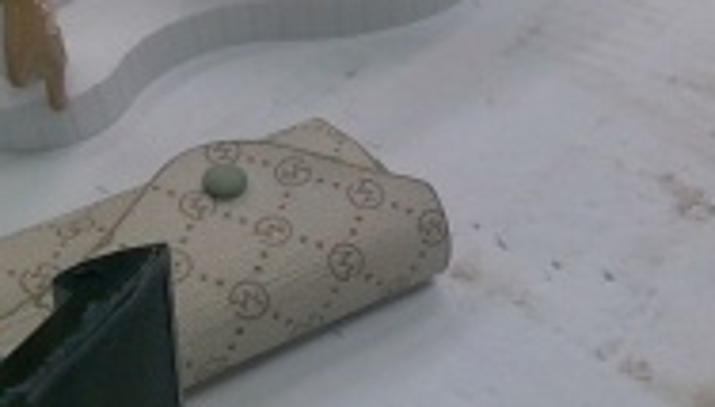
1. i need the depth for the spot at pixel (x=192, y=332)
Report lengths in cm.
about 17.7 cm
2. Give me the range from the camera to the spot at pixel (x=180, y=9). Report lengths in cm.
about 29.7 cm
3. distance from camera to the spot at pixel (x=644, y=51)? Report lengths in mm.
about 305 mm
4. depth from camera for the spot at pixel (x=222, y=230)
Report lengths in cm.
about 18.9 cm
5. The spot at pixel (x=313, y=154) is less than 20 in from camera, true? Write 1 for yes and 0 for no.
1
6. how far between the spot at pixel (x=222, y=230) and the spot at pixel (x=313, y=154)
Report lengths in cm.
about 3.1 cm
